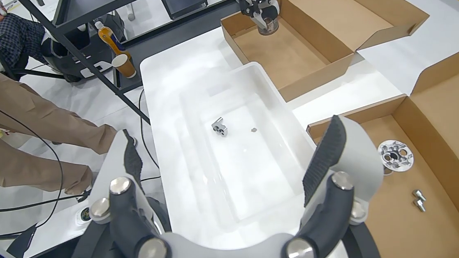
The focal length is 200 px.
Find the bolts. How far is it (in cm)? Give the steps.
Position in the image: (419, 201)
Edges: (418, 189), (420, 211)
Size in the image = √((420 - 418)² + (211 - 189)²) = 22 px
True size ≈ 3.6 cm
Distance = focal length · true size / size in the image = 200 · 3.6 / 22 = 32.7 cm
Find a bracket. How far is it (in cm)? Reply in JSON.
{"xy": [221, 127], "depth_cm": 46.1}
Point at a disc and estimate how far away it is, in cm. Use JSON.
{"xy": [395, 156], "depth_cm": 33.1}
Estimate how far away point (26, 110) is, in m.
0.77
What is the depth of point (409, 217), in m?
0.33
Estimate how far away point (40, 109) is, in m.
0.82
